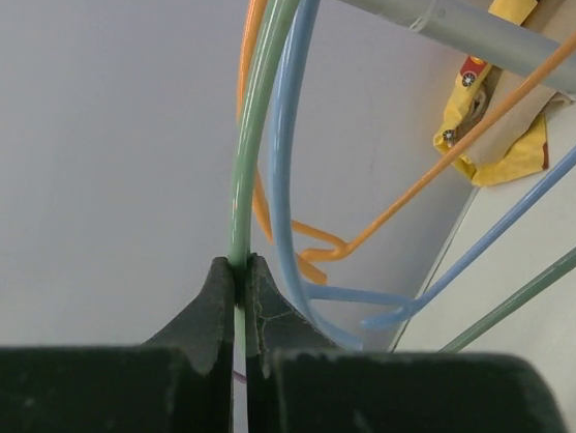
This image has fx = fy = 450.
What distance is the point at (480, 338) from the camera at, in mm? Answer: 626 millimeters.
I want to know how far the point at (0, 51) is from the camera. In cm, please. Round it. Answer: It's roughly 56 centimeters from the lens.
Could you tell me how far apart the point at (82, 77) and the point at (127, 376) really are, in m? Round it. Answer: approx 0.65 meters
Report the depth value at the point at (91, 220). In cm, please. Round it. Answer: Approximately 67 centimeters.
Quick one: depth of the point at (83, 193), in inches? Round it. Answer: The camera is 26 inches from the point at (83, 193).
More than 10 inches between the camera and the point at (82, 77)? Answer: yes
